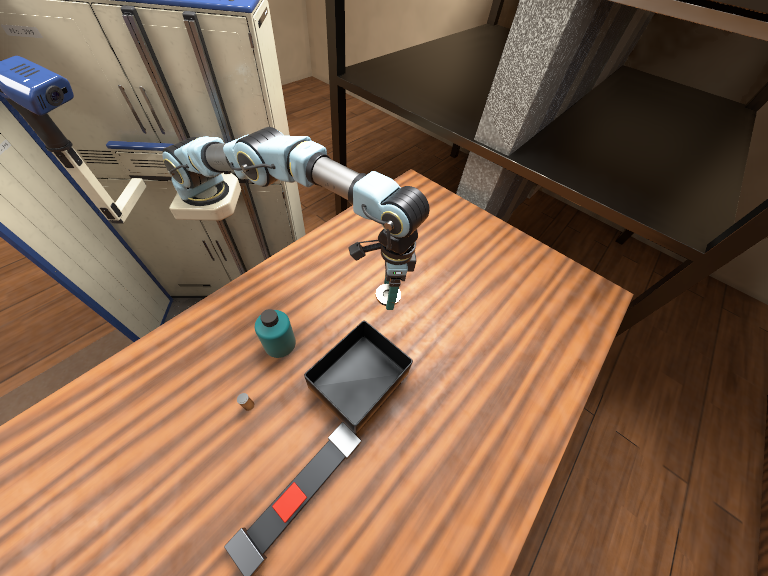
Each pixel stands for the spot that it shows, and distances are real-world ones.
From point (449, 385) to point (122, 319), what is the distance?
1417 millimetres

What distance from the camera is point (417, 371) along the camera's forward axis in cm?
88.3

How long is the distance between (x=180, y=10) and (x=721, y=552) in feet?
9.340

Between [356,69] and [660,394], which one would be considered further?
[660,394]

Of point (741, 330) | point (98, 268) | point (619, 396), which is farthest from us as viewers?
point (741, 330)

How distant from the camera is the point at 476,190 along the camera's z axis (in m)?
1.389

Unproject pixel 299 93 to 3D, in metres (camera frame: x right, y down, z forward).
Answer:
(-1.020, -2.348, 3.717)

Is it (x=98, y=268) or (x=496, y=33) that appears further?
(x=496, y=33)

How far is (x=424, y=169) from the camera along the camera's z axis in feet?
9.821

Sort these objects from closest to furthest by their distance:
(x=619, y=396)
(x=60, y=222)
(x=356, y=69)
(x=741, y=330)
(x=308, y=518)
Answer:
(x=308, y=518) → (x=60, y=222) → (x=356, y=69) → (x=619, y=396) → (x=741, y=330)

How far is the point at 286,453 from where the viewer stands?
73.3 cm

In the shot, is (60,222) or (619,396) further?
(619,396)

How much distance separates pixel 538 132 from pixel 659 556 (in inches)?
76.70

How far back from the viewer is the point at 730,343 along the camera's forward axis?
2.085 meters

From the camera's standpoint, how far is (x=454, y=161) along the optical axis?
312.5 centimetres

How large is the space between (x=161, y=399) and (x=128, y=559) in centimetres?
31.2

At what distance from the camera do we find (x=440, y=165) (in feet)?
10.037

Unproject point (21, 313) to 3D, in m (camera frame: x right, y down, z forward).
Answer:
(-2.086, 0.147, 1.772)

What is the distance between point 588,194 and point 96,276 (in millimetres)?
1882

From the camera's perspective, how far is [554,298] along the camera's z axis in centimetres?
108.6

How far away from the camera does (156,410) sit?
764 mm

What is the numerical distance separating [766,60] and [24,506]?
3.520m

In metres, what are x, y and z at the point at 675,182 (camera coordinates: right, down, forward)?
(1.134, -0.410, 1.198)
